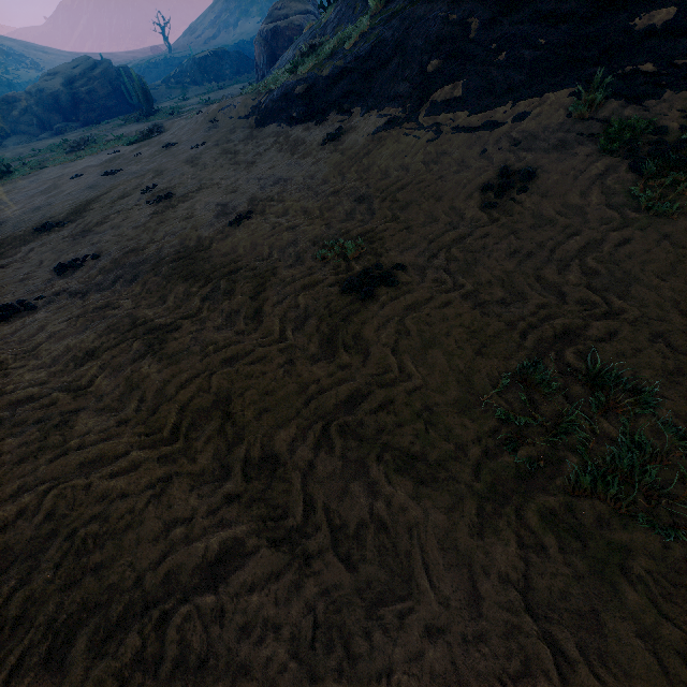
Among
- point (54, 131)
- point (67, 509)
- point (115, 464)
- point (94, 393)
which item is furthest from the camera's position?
point (54, 131)

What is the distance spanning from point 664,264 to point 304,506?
12.7 feet

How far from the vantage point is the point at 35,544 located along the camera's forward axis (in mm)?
2102

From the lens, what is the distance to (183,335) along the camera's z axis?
4.00 metres

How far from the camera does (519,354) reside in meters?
2.88

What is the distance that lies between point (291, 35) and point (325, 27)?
1094 cm

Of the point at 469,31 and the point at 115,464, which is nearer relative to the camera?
the point at 115,464

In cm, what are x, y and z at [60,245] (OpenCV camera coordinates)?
(-612, -213, 743)

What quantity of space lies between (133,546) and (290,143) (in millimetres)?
10410

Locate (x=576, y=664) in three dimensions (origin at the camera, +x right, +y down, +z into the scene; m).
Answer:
(1.00, 1.38, 1.48)

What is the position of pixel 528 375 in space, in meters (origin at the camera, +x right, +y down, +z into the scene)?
(1.43, 0.24, 2.65)

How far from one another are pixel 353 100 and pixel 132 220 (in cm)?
672

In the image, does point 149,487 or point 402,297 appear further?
point 402,297

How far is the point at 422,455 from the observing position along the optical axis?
2.40 meters

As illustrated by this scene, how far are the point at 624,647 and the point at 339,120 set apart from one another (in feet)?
36.5

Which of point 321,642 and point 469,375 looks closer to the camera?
point 321,642

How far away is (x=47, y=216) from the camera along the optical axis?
9586mm

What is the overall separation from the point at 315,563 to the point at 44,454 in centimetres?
236

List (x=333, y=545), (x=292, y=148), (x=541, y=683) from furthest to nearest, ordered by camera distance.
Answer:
(x=292, y=148), (x=333, y=545), (x=541, y=683)

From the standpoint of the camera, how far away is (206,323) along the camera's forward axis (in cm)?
412

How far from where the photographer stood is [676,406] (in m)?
2.29

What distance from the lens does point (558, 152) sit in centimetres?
480

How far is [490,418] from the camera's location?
8.19 feet
